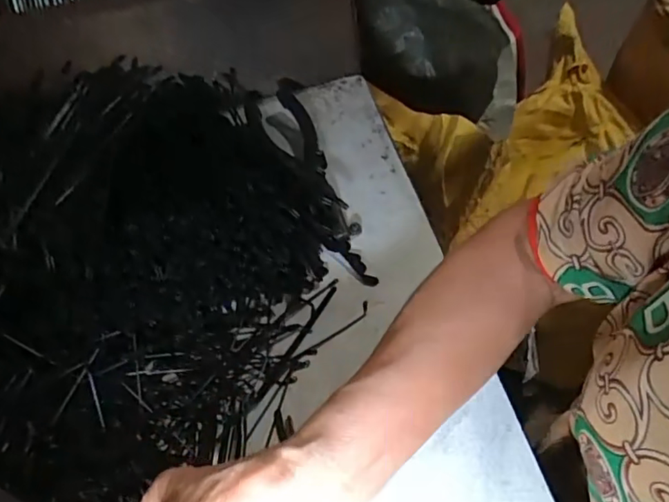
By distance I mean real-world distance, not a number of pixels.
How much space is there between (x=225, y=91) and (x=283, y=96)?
5.7 cm

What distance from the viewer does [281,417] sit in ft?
1.15

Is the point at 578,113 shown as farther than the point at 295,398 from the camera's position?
Yes

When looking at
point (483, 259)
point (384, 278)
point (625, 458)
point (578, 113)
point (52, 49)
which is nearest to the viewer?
point (625, 458)

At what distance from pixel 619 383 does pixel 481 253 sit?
0.11 meters

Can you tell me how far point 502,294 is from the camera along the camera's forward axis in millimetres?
303

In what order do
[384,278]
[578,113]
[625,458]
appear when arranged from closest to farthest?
[625,458] → [384,278] → [578,113]

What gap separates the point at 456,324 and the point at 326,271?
14.9 cm

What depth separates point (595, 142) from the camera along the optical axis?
2.527ft

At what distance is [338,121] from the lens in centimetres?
53.1

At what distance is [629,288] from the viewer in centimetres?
28.5

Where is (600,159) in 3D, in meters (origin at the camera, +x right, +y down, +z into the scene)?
(0.152, -0.052, 0.297)

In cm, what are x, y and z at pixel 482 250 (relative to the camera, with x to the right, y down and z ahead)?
(9.1, 0.0, 32.3)

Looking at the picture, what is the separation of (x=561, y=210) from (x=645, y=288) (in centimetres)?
6.3

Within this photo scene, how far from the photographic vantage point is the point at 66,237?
1.291ft

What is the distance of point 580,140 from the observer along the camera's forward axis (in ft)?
2.64

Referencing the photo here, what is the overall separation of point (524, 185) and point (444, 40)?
270 millimetres

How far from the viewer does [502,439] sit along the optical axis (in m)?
0.32

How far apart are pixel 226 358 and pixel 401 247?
15.5cm

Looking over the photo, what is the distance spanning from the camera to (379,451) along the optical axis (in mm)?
254

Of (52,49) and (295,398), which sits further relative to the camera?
(52,49)

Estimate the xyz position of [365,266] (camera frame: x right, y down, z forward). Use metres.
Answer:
(0.025, 0.013, 0.414)

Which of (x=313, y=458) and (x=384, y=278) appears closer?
(x=313, y=458)
